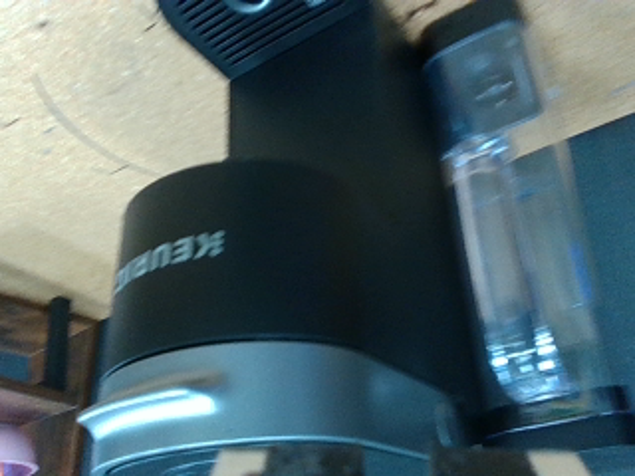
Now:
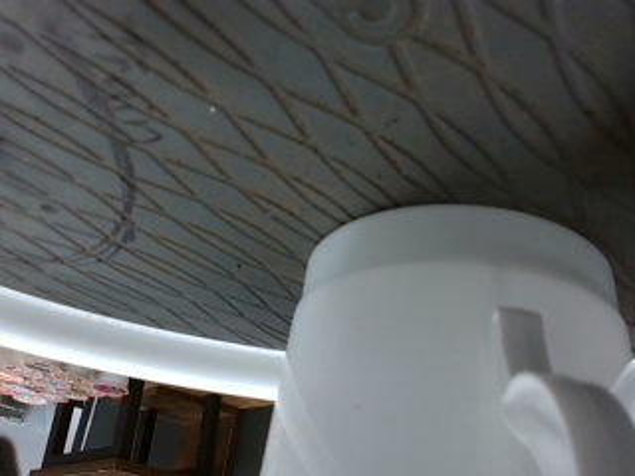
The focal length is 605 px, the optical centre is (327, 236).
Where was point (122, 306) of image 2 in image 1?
out of view
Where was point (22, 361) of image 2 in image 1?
out of view
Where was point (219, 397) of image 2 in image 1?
[67, 302]
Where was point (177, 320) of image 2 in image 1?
out of view
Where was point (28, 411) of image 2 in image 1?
out of view
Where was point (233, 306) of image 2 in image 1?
out of view
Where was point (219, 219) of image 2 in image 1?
out of view
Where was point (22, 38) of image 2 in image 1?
out of view
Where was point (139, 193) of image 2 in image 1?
out of view
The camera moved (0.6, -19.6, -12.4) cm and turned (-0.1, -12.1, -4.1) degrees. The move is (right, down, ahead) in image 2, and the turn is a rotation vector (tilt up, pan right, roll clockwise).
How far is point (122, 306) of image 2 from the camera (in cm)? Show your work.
Same point in image 1: out of view, so can't triangulate
Depth ~ 16.5 cm
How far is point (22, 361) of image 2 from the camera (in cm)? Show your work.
Same point in image 1: out of view, so can't triangulate
Depth ~ 76.2 cm
